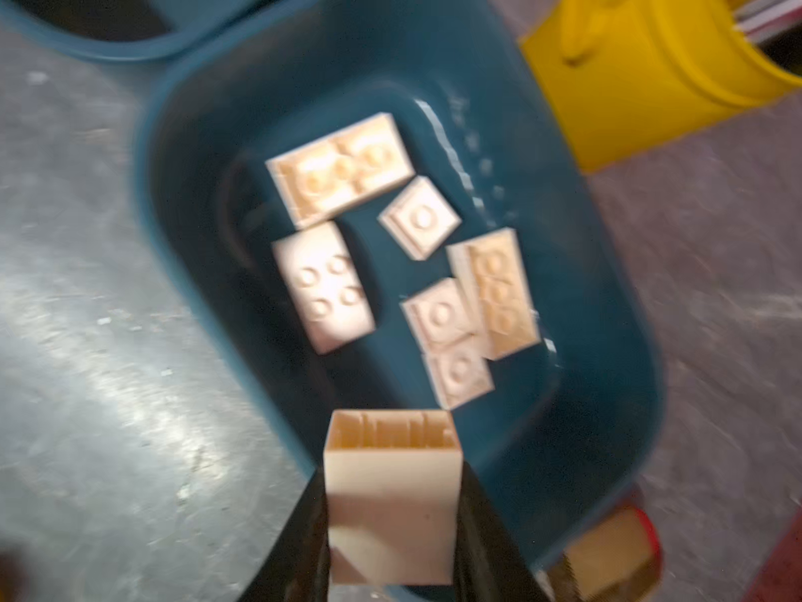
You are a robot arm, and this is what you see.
* **distance camera to the cream brick located at (x=391, y=470):** 77 mm
* **the cream bricks located at (x=324, y=287) est. width:** 35 mm
* **the cream bricks located at (x=324, y=287) z distance from camera:** 174 mm
